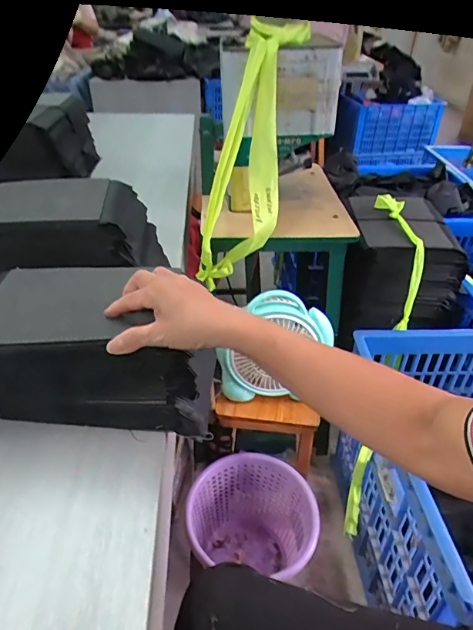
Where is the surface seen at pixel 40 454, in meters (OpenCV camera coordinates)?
(-0.224, 0.159, 0.510)

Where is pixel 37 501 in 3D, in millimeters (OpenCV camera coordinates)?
(-208, 195, 466)

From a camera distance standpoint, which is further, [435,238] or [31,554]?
[435,238]

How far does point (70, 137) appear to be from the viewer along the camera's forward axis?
1109 mm

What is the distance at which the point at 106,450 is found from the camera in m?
0.511

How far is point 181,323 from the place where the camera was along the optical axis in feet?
1.392

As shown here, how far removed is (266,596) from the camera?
0.484 meters

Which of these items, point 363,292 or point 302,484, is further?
point 363,292

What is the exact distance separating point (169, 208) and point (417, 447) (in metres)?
0.875

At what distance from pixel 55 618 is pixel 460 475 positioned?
0.359m

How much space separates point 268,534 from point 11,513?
0.827 m

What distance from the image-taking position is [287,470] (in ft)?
3.285

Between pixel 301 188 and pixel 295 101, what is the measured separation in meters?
0.256

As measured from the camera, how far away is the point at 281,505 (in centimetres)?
114.8

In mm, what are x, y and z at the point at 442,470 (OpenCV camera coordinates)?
(173, 130, 375)

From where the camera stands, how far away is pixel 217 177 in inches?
35.36

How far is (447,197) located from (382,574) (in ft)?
3.970

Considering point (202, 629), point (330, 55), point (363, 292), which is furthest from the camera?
point (363, 292)

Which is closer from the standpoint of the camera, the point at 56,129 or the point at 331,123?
the point at 331,123

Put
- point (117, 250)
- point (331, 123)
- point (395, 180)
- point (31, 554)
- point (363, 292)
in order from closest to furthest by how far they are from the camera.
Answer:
point (31, 554)
point (117, 250)
point (331, 123)
point (363, 292)
point (395, 180)

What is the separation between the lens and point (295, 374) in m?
0.411

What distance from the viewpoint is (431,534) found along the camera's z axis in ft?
2.408

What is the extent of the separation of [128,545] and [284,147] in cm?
80.4
